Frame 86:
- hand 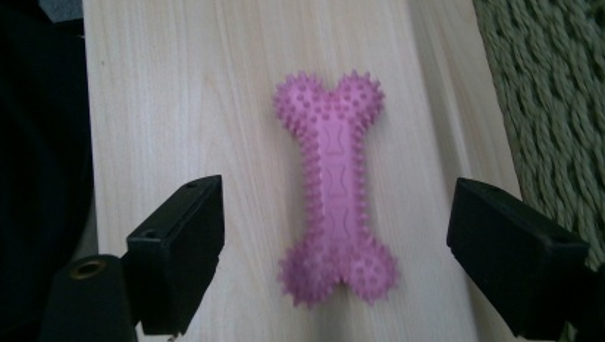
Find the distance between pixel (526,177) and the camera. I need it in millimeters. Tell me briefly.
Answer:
About 176 mm.
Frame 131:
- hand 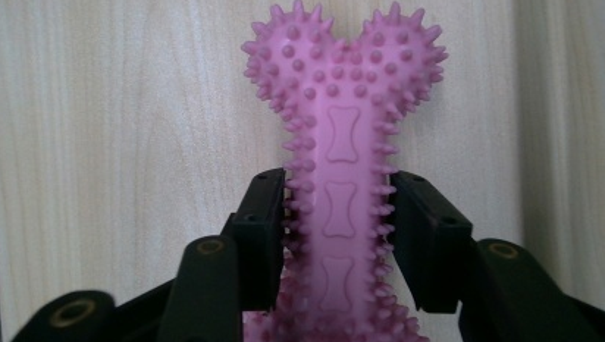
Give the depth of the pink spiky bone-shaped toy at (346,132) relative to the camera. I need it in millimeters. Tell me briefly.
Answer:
About 75 mm from the camera.
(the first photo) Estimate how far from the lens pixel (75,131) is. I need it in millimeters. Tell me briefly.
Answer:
Approximately 261 mm.
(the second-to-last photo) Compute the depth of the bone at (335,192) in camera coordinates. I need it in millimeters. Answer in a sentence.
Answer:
The camera is 152 mm from the bone at (335,192).
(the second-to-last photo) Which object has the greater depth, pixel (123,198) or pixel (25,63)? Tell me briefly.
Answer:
Farther: pixel (25,63)
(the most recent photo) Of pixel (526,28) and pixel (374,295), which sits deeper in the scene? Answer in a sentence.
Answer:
Pixel (526,28) is further.
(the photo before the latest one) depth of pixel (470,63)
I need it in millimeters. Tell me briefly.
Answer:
196 mm, roughly.
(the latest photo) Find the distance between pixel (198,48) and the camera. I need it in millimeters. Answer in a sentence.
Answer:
Its depth is about 117 mm.
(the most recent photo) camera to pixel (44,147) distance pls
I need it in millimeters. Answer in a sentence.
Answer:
It's roughly 121 mm from the lens.
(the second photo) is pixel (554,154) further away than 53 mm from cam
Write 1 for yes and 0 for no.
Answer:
1
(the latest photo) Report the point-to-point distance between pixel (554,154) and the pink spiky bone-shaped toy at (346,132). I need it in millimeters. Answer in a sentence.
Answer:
They're about 87 mm apart.
